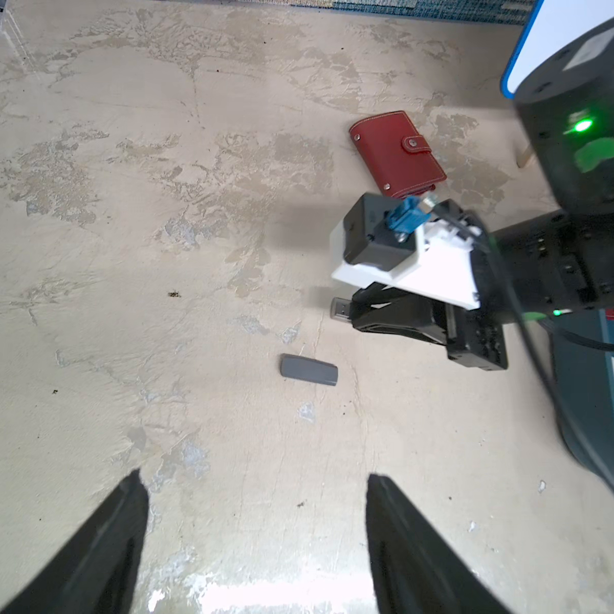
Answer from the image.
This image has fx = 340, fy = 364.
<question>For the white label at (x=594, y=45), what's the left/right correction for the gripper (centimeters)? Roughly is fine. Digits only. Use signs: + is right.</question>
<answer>+13</answer>
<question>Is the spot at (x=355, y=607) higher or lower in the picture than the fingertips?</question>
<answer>Lower.</answer>
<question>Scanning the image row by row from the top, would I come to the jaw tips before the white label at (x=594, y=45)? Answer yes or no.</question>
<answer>No.</answer>
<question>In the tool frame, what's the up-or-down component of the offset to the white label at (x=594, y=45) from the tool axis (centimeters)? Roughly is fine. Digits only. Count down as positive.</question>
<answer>-11</answer>
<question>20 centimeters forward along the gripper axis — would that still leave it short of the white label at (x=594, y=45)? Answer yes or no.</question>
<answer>No.</answer>
